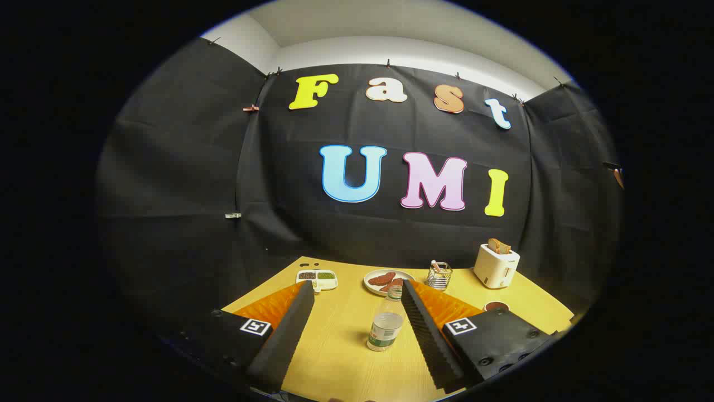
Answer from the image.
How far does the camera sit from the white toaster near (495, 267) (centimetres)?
roughly 53.0 centimetres
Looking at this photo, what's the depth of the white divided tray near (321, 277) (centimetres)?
roughly 62.7 centimetres
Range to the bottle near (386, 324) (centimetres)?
roughly 25.8 centimetres
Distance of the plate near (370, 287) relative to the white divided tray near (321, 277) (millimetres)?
roughly 190 millimetres
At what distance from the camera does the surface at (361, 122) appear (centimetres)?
roughly 82.8 centimetres
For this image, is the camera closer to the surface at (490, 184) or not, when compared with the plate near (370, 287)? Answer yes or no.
no
